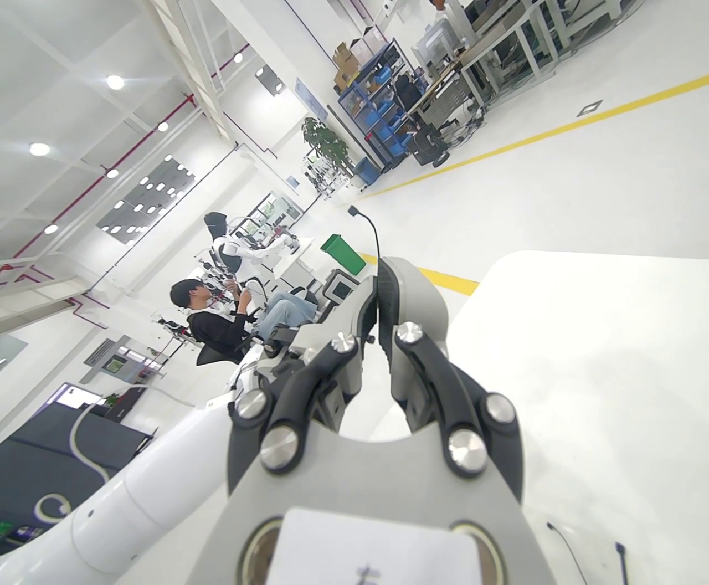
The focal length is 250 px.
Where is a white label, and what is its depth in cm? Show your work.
Pixel: (321, 547)
Edge pixels: (276, 546), (476, 546)
Span in pixels = 476 - 276 = 200 px
Actual span ≈ 3.5 cm
Depth = focal length · actual span / span in pixels = 250 · 3.5 / 200 = 4.4 cm
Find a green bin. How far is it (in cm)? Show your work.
Pixel: (335, 246)
Edge pixels: (327, 239), (361, 268)
Span in pixels = √((361 - 327)² + (268 - 239)²) = 45 px
Actual span ≈ 47.5 cm
Depth = focal length · actual span / span in pixels = 250 · 47.5 / 45 = 263.9 cm
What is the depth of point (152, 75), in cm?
427.1
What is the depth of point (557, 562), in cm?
21.1
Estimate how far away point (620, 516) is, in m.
0.204
